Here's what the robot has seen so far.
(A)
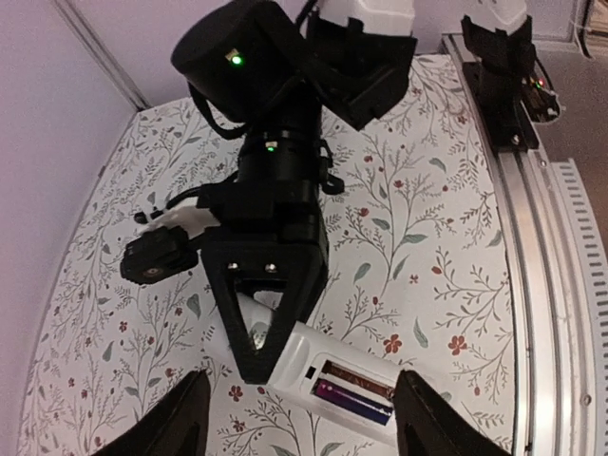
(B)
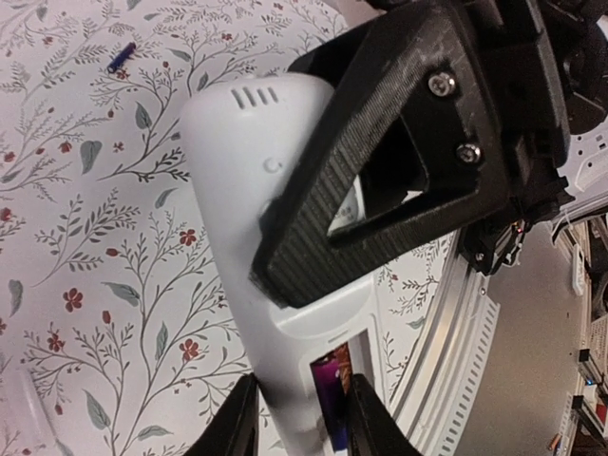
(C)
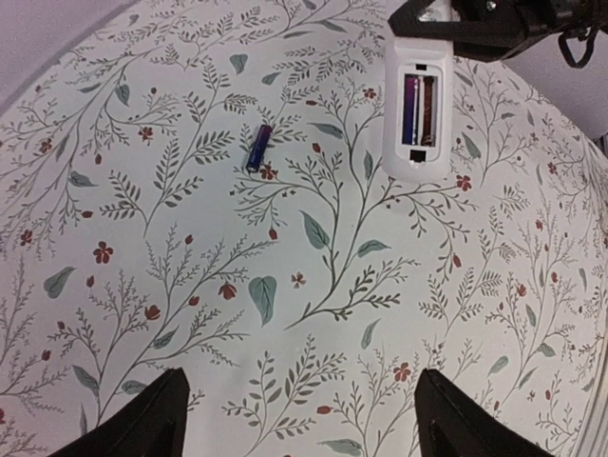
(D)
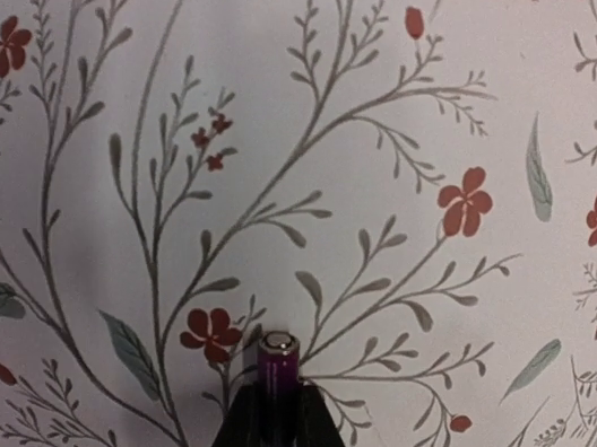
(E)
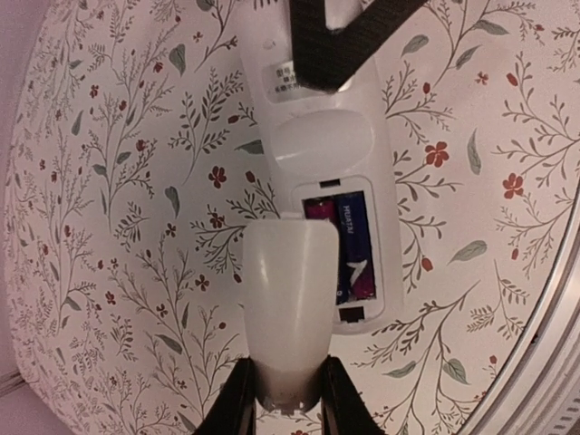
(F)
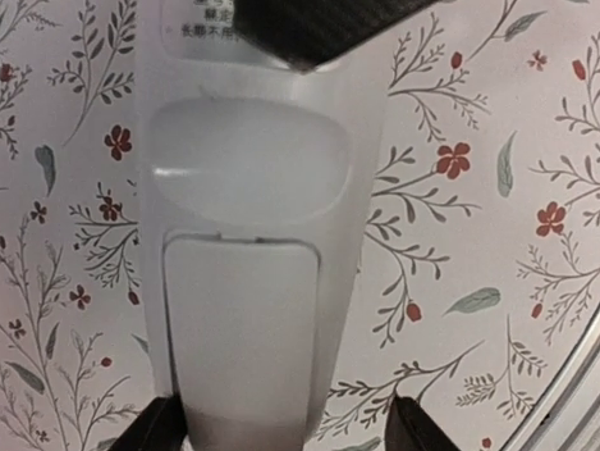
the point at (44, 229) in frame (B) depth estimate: 19.8 centimeters.
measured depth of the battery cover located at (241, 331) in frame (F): 7.9 centimeters.
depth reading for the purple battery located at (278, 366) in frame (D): 9.0 centimeters.
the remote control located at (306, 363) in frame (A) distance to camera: 16.4 centimeters.
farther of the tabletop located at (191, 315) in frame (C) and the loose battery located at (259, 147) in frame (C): The loose battery.
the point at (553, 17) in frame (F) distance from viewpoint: 18.2 centimeters.
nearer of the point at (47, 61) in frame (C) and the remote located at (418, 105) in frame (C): The remote located at (418, 105) in frame (C).
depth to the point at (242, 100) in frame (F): 6.1 centimeters.
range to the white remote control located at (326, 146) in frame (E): 9.6 centimeters.
